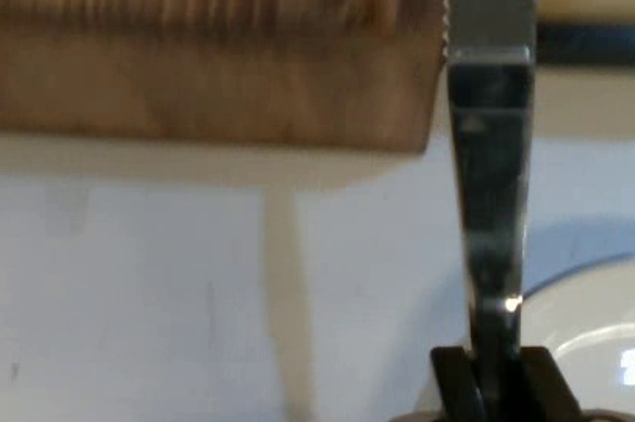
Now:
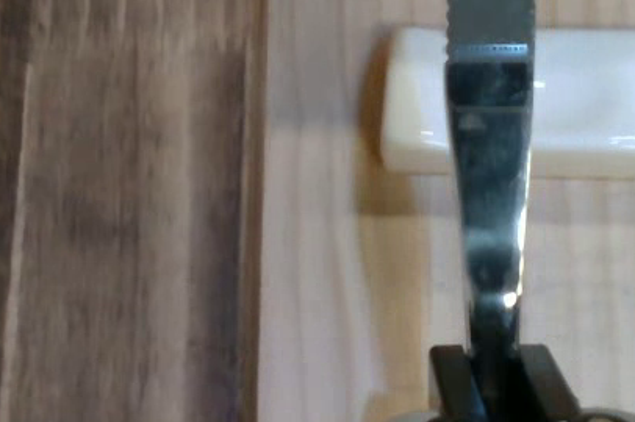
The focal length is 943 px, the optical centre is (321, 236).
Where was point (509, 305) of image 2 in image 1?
moved
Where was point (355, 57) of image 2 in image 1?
out of view
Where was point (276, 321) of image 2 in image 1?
out of view
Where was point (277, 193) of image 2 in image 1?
out of view
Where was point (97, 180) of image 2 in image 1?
out of view
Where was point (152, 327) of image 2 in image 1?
out of view
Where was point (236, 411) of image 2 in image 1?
out of view
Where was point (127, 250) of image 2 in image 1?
out of view
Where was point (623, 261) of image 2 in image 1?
out of view
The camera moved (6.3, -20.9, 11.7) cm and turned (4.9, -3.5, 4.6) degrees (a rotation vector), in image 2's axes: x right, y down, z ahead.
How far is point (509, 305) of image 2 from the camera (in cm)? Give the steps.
In image 1: it moved, so can't triangulate
Depth ≈ 16.9 cm
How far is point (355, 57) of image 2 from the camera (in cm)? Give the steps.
In image 1: out of view, so can't triangulate
Depth ≈ 31.1 cm
